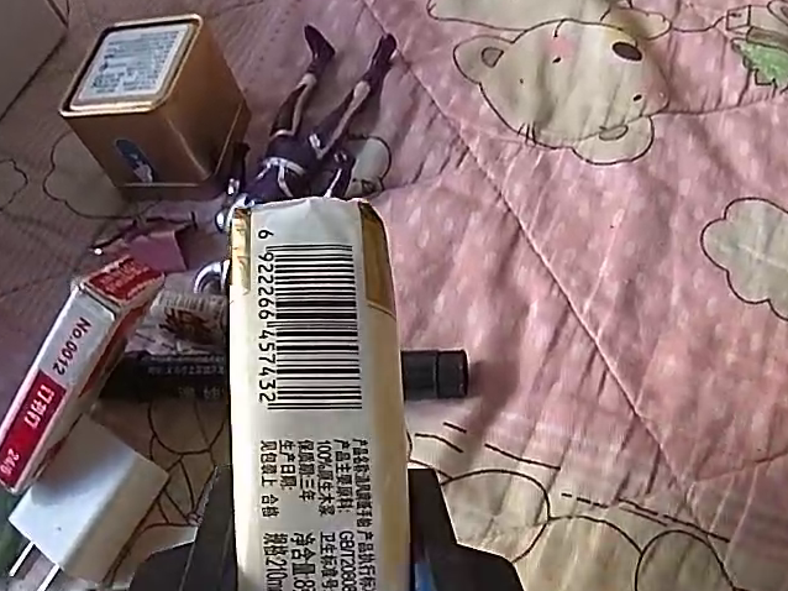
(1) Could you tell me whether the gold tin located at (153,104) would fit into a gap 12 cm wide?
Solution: Yes.
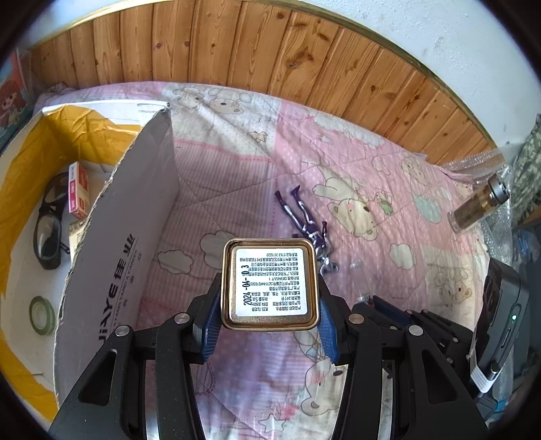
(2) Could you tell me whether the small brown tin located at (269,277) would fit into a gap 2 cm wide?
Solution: No.
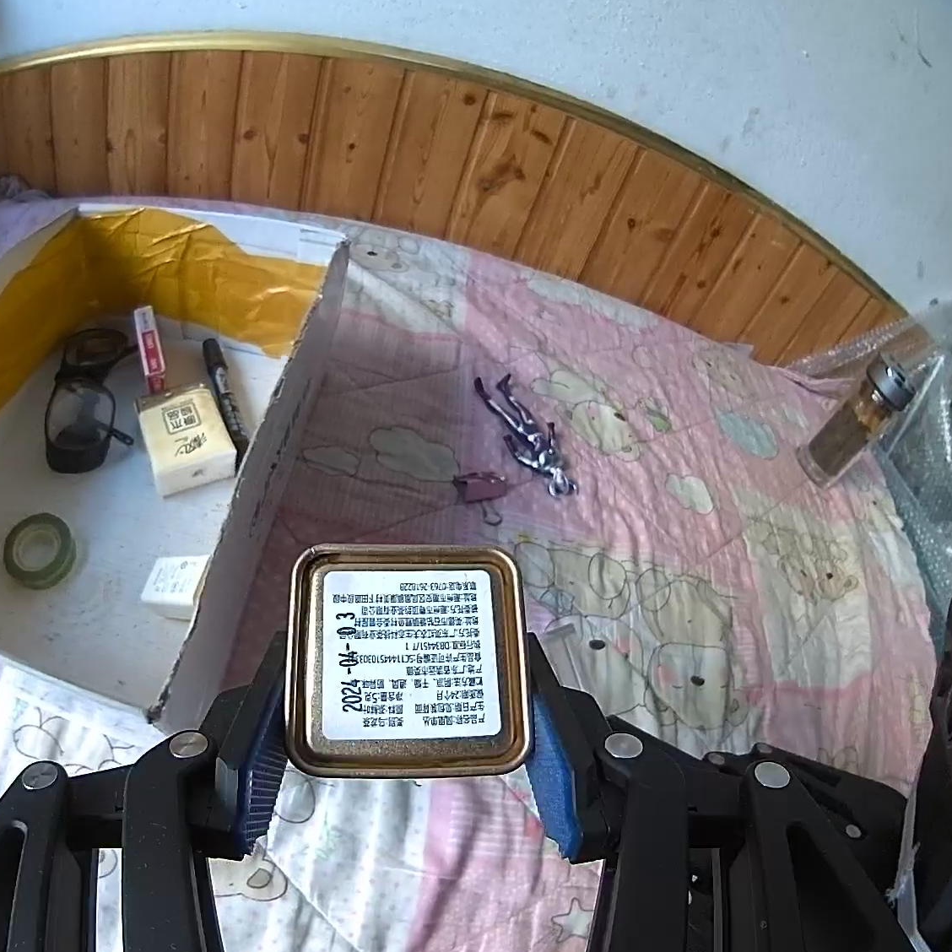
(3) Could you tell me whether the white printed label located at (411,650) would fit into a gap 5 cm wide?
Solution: Yes.
